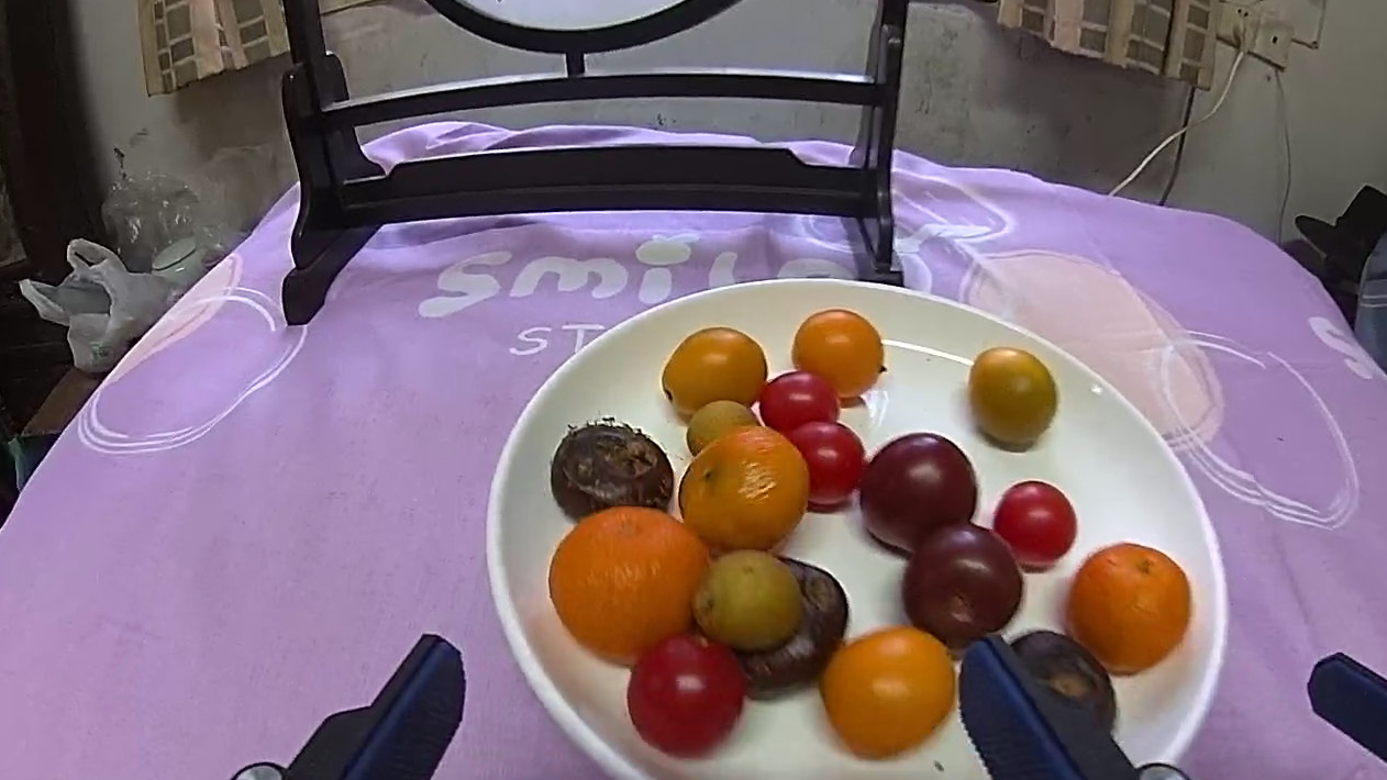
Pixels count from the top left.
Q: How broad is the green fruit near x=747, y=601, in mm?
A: Something like 28 mm.
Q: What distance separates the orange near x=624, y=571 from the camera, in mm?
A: Depth: 175 mm.
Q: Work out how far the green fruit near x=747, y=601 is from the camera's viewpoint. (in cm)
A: 16.5 cm from the camera.
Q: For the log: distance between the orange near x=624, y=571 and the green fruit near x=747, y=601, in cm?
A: Best guess: 3.4 cm.
